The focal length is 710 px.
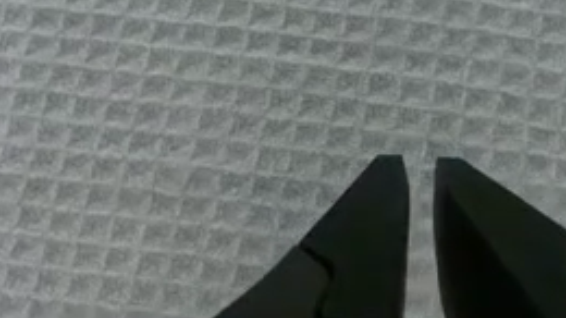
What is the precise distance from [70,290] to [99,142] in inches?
1.44

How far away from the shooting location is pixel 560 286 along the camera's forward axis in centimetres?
6.5

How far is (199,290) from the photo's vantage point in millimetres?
178

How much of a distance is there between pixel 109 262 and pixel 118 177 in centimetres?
2.1

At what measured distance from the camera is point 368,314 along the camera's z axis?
0.208 feet

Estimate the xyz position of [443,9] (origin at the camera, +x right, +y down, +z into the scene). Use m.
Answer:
(0.041, -0.038, 0.173)

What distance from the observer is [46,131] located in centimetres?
18.6

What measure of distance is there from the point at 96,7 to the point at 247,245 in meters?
0.073

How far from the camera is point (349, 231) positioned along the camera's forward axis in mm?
79

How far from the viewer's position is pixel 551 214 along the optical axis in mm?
166

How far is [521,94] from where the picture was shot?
0.556 ft

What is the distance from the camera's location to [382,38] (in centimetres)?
17.5

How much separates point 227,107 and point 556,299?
125mm

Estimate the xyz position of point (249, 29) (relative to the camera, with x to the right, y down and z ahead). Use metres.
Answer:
(-0.008, -0.033, 0.180)
